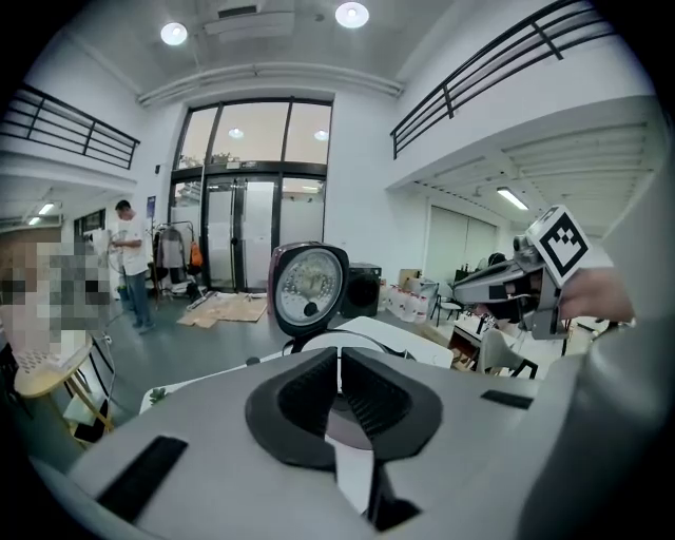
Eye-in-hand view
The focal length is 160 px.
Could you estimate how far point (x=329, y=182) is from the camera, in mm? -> 2790 mm
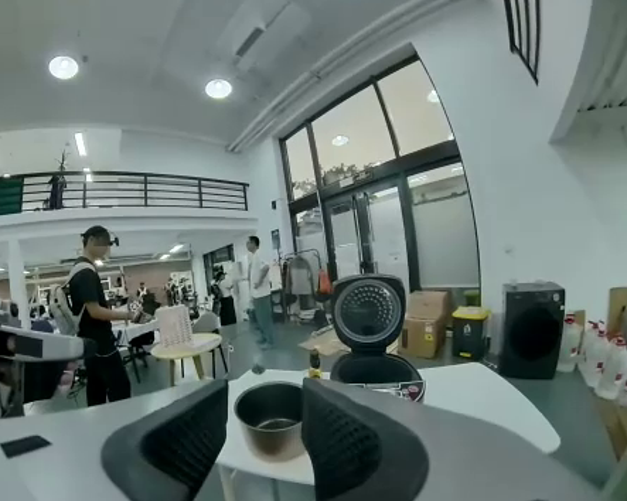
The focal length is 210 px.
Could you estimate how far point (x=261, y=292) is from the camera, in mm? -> 3007 mm
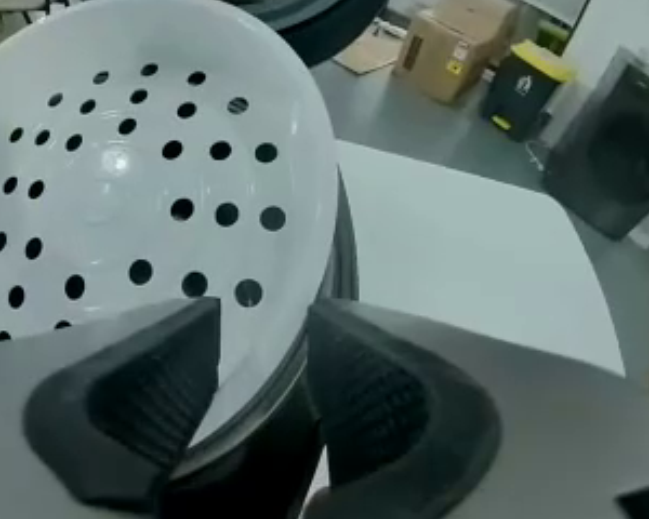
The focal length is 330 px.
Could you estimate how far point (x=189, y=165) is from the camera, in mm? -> 137 mm
